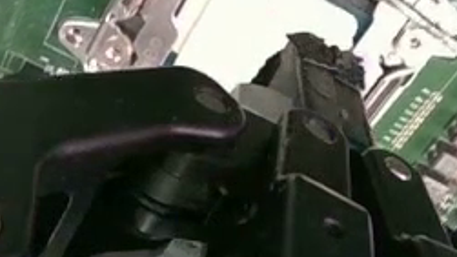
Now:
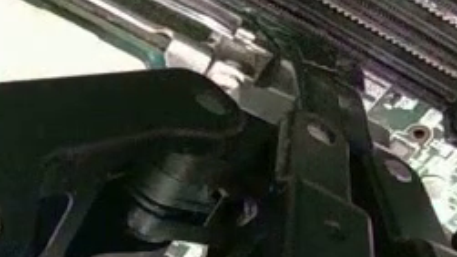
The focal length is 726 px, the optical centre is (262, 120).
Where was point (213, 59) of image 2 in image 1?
[409, 17]
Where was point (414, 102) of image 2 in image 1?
out of view
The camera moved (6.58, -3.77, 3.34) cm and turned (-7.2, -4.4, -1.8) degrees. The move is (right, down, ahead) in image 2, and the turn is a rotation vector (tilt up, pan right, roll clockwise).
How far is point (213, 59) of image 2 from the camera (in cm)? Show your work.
In image 1: (409, 17)
Lens distortion: small
Without the rotation = (409, 17) rotated by (7.2, 4.4, 1.8) degrees = (478, -75)
Disparity in x = 478 - 213 = 265 px
Pixels from centre = 478 - 262 = 216 px
Depth = (focal length * move right - pixels from centre * move ahead) / disparity = (726 * 6.58 - 216 * 3.34) / 265 = (4777.08 - 721.44) / 265 = 4055.64 / 265 = 15.3 cm
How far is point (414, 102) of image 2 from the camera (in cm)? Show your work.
In image 1: out of view, so can't triangulate
Depth by eye ≈ 16.0 cm
